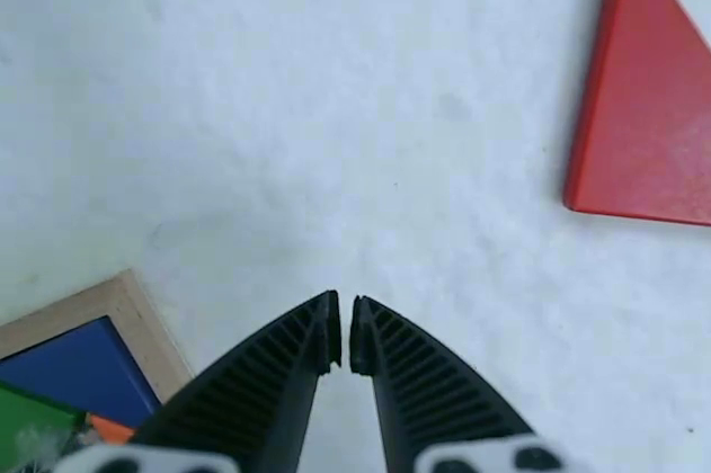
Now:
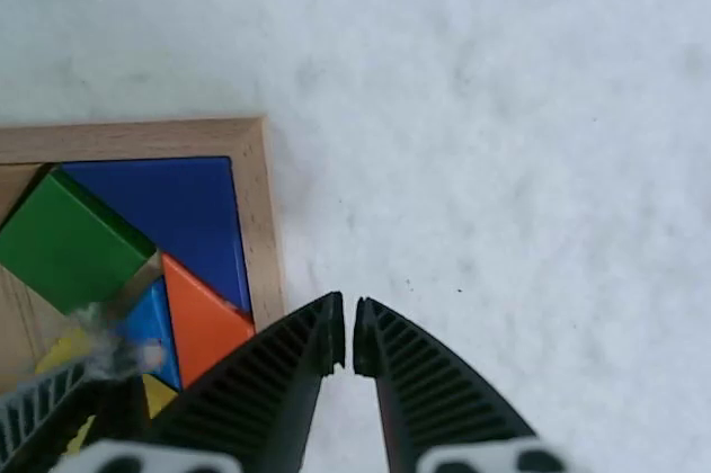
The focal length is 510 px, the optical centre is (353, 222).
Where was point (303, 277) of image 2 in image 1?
hidden
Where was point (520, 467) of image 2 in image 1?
on the gripper
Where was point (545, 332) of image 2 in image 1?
hidden
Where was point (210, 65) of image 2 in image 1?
[73, 249]
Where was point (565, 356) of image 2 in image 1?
hidden
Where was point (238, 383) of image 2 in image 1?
on the gripper
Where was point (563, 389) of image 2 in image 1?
hidden
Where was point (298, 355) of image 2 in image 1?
on the gripper
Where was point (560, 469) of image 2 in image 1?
on the gripper
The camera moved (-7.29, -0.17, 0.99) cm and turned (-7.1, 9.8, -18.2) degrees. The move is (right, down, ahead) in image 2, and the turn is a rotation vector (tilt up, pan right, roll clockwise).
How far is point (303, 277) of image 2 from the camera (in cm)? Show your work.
Match in image 1: hidden, so can't triangulate
Depth by eye ≈ 15.7 cm
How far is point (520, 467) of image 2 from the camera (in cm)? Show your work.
Match in image 1: it moves with the camera, so can't triangulate
Depth by eye ≈ 7.4 cm
